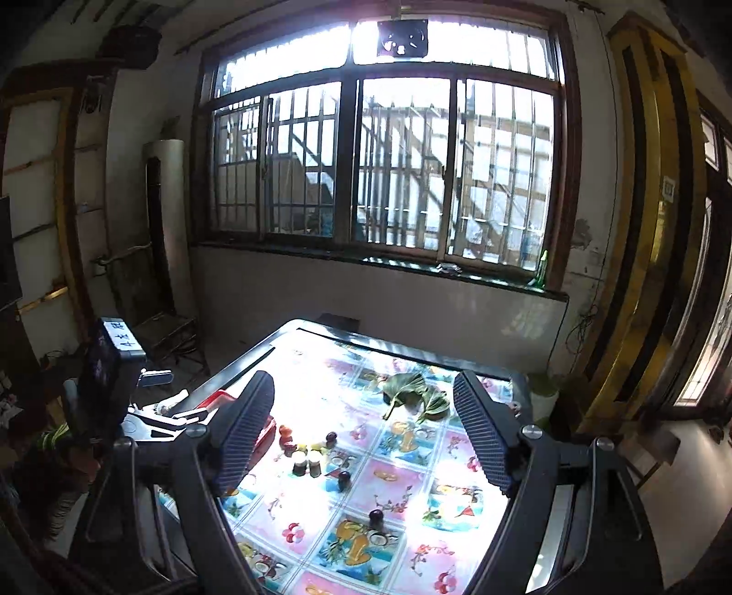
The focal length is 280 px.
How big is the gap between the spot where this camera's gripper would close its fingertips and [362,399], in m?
0.66

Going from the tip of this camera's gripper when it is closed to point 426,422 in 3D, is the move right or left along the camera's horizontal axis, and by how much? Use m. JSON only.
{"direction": "right", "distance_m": 0.163}

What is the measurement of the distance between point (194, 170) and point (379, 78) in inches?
63.32

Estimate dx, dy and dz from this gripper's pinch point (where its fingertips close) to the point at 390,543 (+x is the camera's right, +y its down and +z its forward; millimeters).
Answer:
(50, 401, 238)

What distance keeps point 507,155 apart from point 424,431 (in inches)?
55.95

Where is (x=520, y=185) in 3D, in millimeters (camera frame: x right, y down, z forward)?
(865, -639, 1272)

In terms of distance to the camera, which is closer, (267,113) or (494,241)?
(494,241)

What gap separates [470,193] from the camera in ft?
4.56

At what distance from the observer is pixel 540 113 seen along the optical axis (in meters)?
1.06

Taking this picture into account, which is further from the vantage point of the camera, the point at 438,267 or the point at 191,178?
the point at 191,178

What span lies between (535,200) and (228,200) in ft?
7.25

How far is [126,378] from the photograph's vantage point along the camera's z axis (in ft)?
0.57

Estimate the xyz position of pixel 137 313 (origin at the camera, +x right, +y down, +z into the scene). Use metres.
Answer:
(-1.623, 0.082, 1.549)

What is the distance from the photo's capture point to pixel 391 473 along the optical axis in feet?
1.72

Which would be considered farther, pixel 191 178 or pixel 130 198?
pixel 191 178

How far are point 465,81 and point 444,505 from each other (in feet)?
6.04

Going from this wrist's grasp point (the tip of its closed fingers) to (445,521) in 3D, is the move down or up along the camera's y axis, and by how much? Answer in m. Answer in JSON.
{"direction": "down", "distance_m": 0.389}

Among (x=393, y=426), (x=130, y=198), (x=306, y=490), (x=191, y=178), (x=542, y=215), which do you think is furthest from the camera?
(x=191, y=178)

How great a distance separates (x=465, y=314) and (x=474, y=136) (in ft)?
3.30

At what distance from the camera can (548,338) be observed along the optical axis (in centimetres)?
137.8

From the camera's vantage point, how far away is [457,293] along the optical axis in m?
1.48

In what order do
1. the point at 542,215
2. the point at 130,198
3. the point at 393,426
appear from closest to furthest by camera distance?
the point at 393,426
the point at 542,215
the point at 130,198

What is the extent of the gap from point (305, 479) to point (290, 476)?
0.114ft

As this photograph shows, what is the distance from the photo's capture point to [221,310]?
2.19 m

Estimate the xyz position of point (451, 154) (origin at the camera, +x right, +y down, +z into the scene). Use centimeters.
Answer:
(48.9, -80.7, 133.7)

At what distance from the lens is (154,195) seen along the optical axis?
59.89 inches

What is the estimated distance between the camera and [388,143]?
1.46 metres
